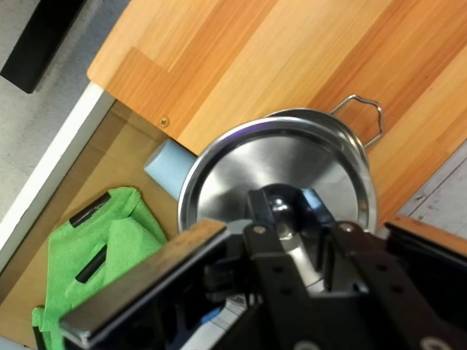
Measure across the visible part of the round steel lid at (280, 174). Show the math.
Actual size ≈ 9.1 cm
Endpoints: (188, 174), (368, 174)
Size in pixels = 368 - 188 = 180 px
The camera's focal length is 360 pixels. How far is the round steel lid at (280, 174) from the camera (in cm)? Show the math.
Depth = focal length · actual size / size in pixels = 360 · 9.1 / 180 = 18.2 cm
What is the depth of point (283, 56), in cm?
24.1
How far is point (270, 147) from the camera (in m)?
0.18
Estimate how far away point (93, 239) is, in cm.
36.9
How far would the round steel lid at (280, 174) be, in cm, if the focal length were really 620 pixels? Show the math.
Depth = focal length · actual size / size in pixels = 620 · 9.1 / 180 = 31.3 cm
